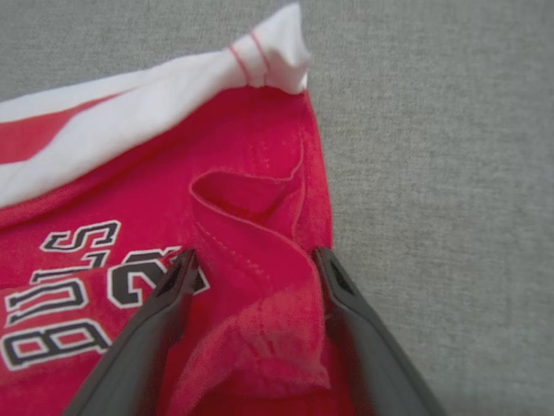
(1) In this picture, how far from the camera is the point at (393, 322)?
Solution: Around 7.9 cm
(2) If I'm looking through this camera, how far away is the point at (517, 107)?
Solution: Around 9.0 cm
(3) Where along the depth axis is the point at (449, 225), counting from the camera?
Solution: Around 8.4 cm
(4) i need the depth for the point at (459, 47)
Solution: Around 9.5 cm
